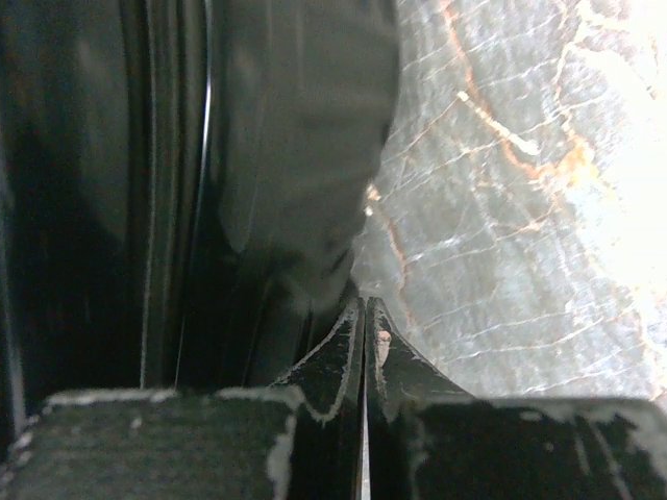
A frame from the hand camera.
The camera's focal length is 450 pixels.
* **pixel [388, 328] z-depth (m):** 0.112
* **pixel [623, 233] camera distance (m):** 0.134
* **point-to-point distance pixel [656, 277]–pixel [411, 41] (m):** 0.113
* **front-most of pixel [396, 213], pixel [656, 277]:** pixel [656, 277]
